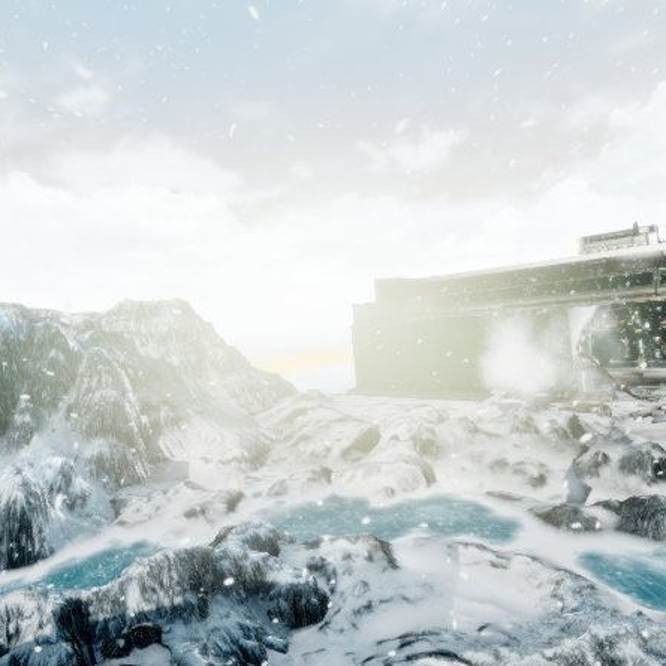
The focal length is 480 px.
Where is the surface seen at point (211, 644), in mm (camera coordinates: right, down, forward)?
(-1472, 3690, 5904)

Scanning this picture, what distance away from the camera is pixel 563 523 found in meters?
9.27

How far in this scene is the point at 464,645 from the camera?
6062mm

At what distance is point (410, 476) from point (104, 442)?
8.58 metres

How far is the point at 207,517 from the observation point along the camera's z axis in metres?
10.6

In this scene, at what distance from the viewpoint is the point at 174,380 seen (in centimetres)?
1817

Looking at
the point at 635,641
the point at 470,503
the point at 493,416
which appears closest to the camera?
the point at 635,641

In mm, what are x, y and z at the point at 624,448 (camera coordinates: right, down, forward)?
(6310, 2477, 11236)

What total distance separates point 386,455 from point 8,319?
13.4 metres

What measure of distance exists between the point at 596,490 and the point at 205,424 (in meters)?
11.2

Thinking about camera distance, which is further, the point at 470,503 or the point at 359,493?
the point at 359,493

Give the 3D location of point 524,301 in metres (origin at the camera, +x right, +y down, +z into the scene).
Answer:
(6.46, -1.11, 16.88)

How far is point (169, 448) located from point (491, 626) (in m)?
10.8

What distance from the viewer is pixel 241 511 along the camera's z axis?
36.4ft

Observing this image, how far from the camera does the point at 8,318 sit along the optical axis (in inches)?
621

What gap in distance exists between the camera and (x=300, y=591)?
22.9 ft

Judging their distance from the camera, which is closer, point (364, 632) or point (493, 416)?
point (364, 632)

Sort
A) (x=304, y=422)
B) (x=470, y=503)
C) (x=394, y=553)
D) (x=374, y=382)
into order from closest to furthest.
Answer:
1. (x=394, y=553)
2. (x=470, y=503)
3. (x=304, y=422)
4. (x=374, y=382)

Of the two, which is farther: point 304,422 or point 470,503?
point 304,422

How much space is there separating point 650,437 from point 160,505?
11376 mm

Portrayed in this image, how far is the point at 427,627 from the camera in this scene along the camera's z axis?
21.8 ft

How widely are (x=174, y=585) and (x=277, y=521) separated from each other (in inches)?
184

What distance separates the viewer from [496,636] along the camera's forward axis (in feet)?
20.7
